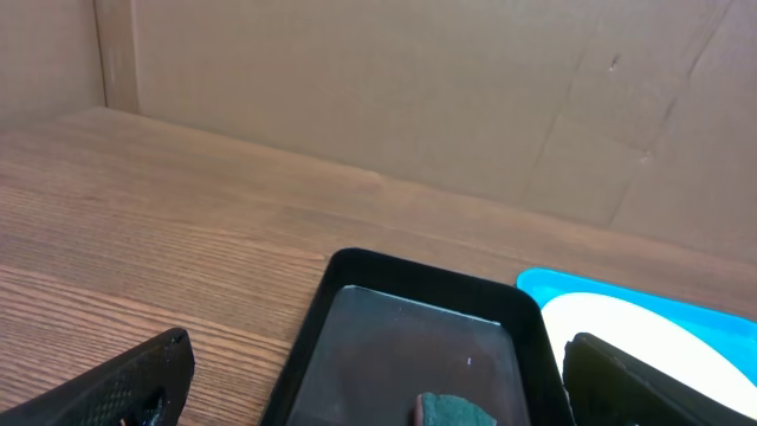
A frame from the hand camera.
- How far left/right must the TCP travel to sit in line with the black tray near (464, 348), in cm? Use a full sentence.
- Centering the tool tip on the black tray near (464, 348) calls for a sideways translation of 7.3 cm right.
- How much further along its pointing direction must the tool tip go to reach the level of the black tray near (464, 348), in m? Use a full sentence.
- Projected onto the approach axis, the distance from the fingertips to the black tray near (464, 348) comes to 0.175 m.
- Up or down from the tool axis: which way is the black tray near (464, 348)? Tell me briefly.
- Shift down.
